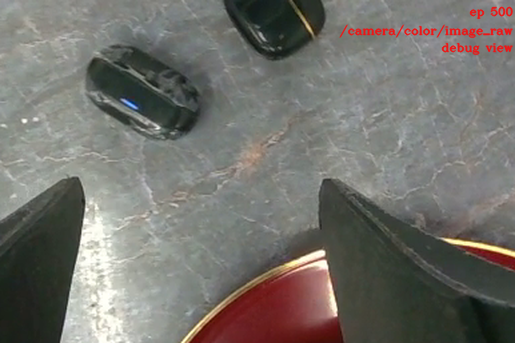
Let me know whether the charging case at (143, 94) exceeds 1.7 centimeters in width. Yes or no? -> Yes.
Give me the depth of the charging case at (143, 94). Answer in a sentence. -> Looking through the camera, the charging case at (143, 94) is about 27.4 centimeters away.
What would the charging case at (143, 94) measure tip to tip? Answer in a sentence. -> Tip to tip, the charging case at (143, 94) measures about 6.5 centimeters.
